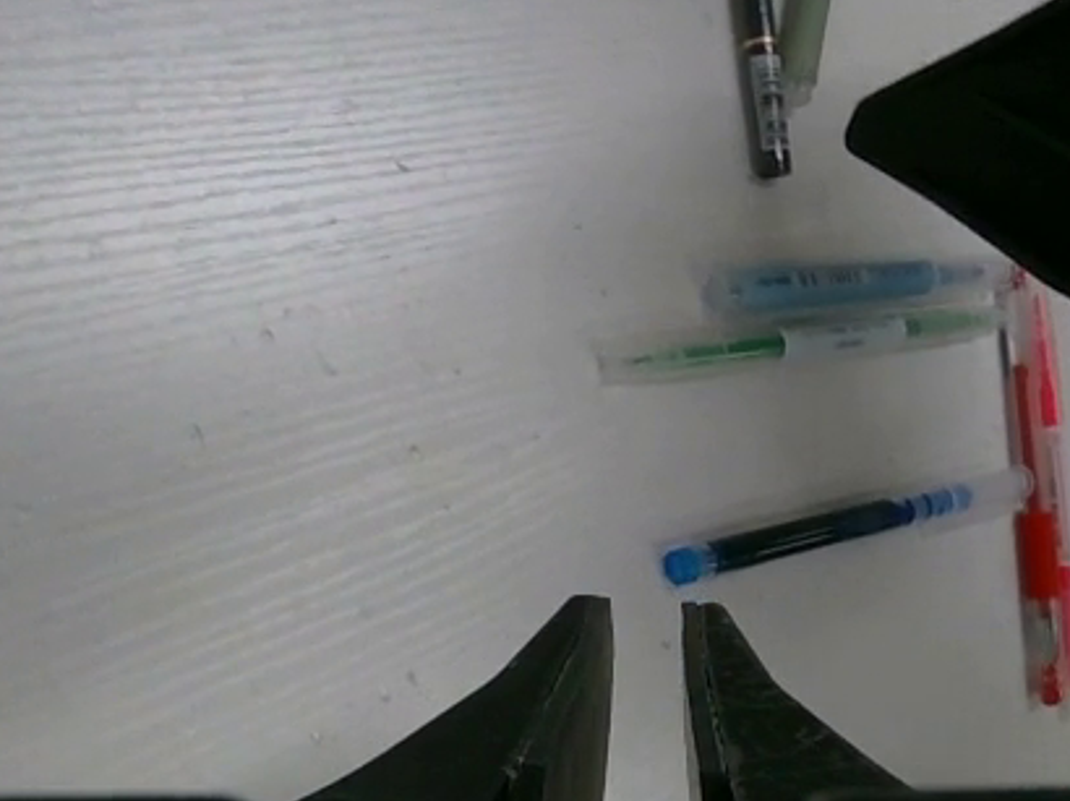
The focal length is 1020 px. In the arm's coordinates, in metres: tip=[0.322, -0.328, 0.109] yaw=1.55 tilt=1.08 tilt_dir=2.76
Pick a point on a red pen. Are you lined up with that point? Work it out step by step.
Red pen: pixel (1050, 583)
Spot straight below the gripper: (420, 611)
Offset right in the image ≈ 0.216 m
Offset up in the image ≈ 0.005 m
Image right, in the arm's axes = (cos(yaw), sin(yaw)) = (cos(1.55), sin(1.55)) = (0.021, 1.000)
Image up, in the arm's axes = (-sin(yaw), cos(yaw)) = (-1.000, 0.021)
Move = offset right × image right + offset up × image up = 0.216 × (0.021, 1.000) + 0.005 × (-1.000, 0.021) = (0.000, 0.216) m
New position = tip + move = (0.322, -0.328) + (0.000, 0.216) = (0.322, -0.112) m
Length of the move = √(0.000² + 0.216²) = 0.216 m
Lined up (within 0.02 m)? 0.216 ≥ 0.02, so no
